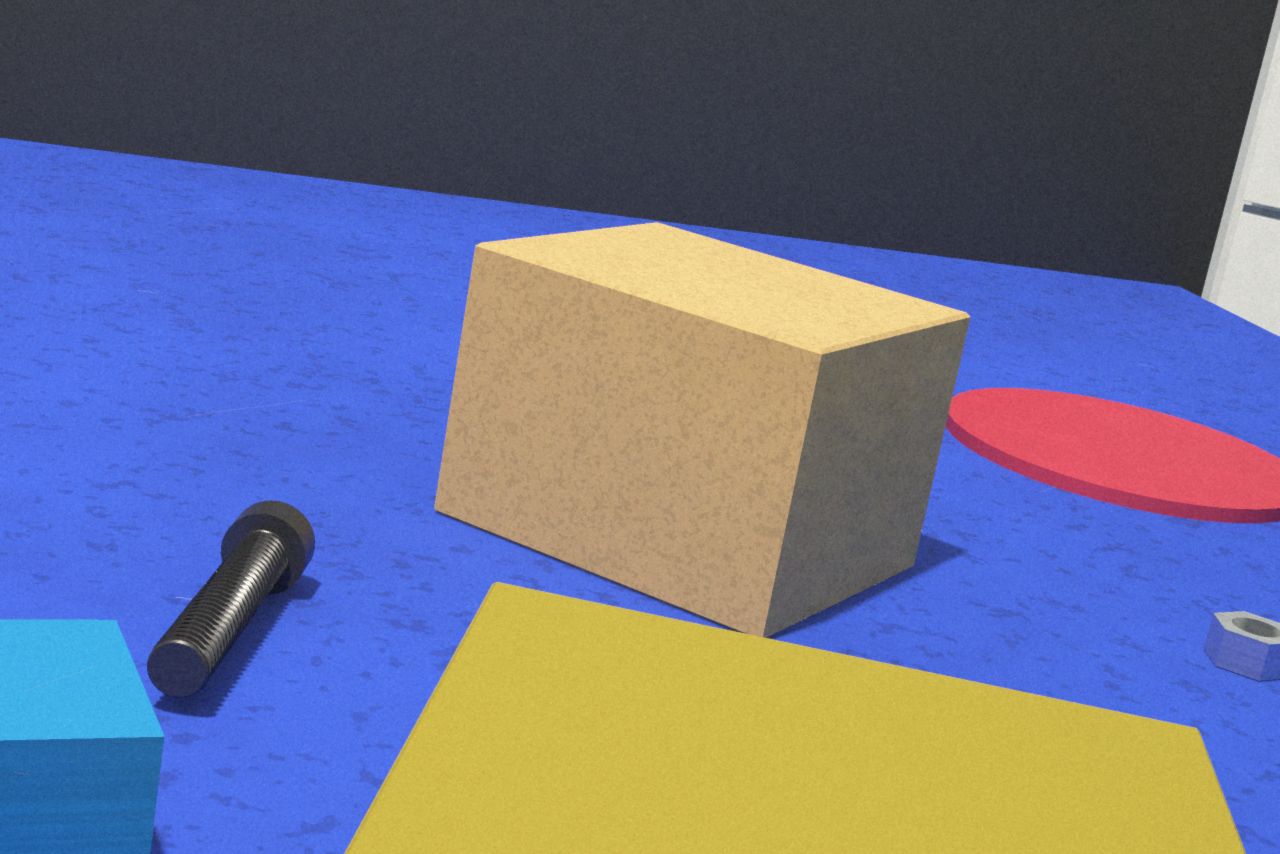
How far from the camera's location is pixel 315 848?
0.282 m

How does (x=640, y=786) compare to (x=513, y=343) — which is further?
(x=513, y=343)

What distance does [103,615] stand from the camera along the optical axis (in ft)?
1.132

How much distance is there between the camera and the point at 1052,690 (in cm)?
39.0

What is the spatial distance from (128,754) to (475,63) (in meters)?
0.558

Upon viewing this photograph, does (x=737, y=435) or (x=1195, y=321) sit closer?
(x=737, y=435)

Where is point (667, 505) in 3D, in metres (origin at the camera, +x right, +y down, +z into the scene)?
(0.005, 0.015, 0.393)

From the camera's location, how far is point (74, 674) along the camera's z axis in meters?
0.245

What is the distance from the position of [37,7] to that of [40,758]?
541 millimetres

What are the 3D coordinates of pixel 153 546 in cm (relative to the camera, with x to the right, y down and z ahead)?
(-9.1, 2.2, 37.9)

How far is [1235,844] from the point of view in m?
0.263

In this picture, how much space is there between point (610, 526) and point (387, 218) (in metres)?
0.334

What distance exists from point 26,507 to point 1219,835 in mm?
232

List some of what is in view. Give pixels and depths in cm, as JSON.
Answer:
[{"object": "bolt", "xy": [232, 595], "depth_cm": 33.3}, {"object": "box", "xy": [697, 419], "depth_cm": 38.7}]

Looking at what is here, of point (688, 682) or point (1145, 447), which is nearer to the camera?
point (688, 682)

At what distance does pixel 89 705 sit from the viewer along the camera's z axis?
0.238m

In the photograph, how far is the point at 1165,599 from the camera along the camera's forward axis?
0.456m

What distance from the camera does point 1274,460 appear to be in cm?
58.3
